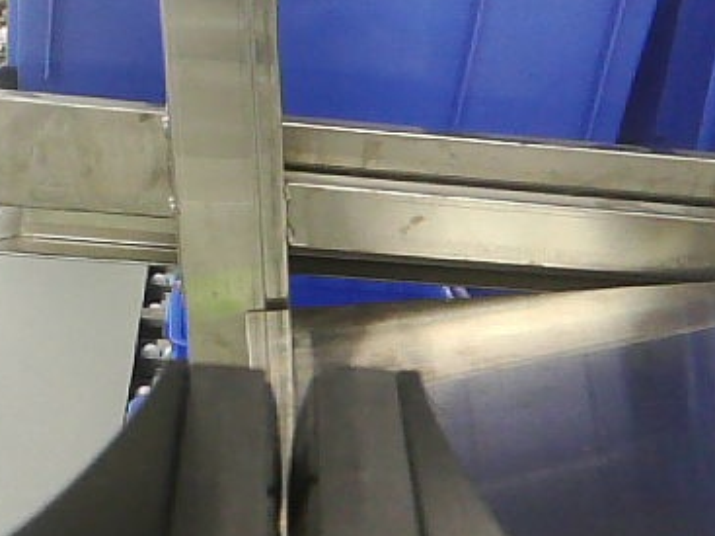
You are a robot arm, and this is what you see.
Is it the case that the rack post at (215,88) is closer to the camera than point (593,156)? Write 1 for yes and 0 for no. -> 1
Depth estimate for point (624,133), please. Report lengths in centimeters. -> 76.8 cm.
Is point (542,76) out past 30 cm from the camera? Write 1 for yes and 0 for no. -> 1
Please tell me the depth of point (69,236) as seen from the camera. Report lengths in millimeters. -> 577 mm.
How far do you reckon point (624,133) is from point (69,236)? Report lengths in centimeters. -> 43.6 cm.
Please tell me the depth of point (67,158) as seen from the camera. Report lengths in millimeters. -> 549 mm.
